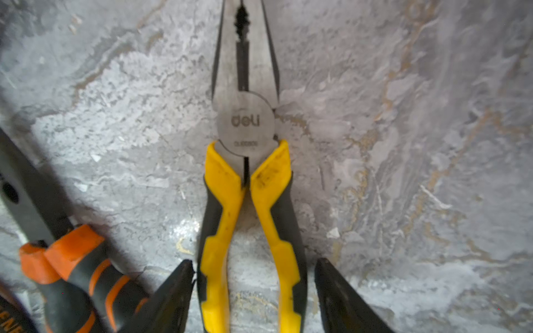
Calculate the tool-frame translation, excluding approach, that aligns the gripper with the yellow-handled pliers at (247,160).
left: 0.5 cm, up: 5.5 cm
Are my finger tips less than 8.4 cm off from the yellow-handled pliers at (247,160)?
yes
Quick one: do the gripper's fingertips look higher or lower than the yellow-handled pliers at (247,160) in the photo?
lower
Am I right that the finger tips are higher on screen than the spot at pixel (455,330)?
yes
